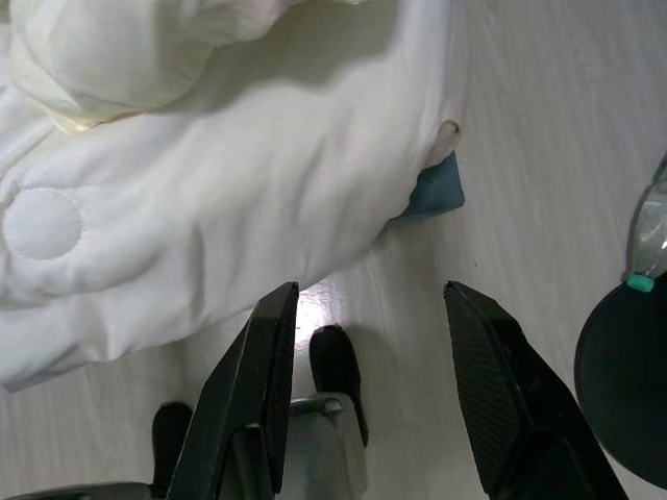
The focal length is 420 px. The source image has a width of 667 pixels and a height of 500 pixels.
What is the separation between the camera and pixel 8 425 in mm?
589

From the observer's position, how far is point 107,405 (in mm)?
584

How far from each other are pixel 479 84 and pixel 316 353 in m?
0.441

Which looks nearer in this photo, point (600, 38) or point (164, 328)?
point (164, 328)

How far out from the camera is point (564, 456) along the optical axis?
6.3 cm

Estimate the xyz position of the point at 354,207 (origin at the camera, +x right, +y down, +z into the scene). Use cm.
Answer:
(1.2, -2.0, 23.5)

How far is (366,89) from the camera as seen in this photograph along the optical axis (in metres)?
0.201

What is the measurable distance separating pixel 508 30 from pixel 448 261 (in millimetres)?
340

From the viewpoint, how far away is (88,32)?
136mm

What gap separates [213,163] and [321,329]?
0.440 m

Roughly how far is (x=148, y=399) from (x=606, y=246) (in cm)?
67.1

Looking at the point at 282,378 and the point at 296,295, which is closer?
the point at 282,378

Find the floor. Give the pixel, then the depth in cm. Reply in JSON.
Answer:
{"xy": [522, 136], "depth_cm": 57.8}

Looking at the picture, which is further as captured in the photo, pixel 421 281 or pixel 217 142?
pixel 421 281

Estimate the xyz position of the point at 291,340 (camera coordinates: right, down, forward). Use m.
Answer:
(-0.010, 0.023, 0.097)

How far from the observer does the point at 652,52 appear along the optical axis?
576mm

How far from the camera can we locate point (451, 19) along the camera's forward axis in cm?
22.6

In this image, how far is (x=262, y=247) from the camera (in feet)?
0.738
